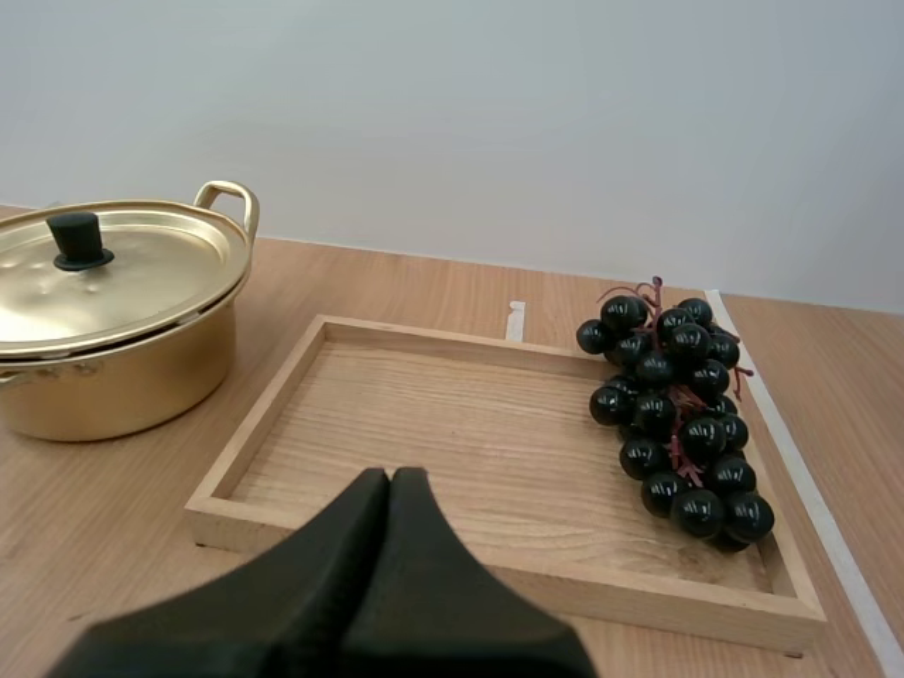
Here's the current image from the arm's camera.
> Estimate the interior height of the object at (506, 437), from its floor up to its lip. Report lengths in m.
0.016
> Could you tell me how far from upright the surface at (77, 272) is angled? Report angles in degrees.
80
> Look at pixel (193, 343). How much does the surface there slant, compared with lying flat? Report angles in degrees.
71
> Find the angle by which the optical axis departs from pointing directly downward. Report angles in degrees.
55
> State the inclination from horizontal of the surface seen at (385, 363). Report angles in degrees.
1
